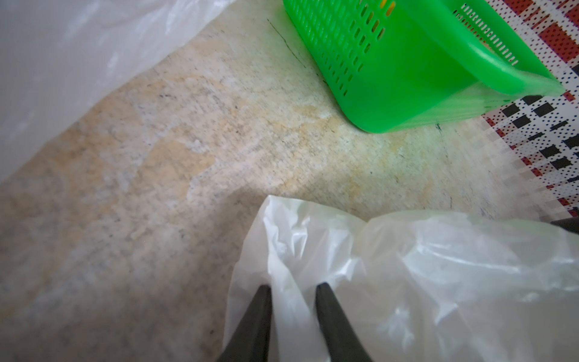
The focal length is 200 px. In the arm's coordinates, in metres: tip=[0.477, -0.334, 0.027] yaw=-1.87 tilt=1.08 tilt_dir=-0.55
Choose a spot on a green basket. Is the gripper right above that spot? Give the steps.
Green basket: at (417, 62)
Spot straight below the gripper: (283, 295)
Gap right in the image ≈ 0.057 m
Gap up in the image ≈ 0.115 m
Image right, in the arm's axes = (cos(yaw), sin(yaw)) = (cos(-1.87), sin(-1.87)) = (-0.295, -0.956)
Image up, in the arm's axes = (-sin(yaw), cos(yaw)) = (0.956, -0.295)
Move = gap right × image right + gap up × image up = 0.057 × (-0.295, -0.956) + 0.115 × (0.956, -0.295) = (0.093, -0.088) m
Target = tip + move = (0.477, -0.334) + (0.093, -0.088) = (0.570, -0.422) m
Length of the move = √(0.093² + (-0.088)²) = 0.128 m
Lined up (within 0.02 m)? 0.128 ≥ 0.02, so no
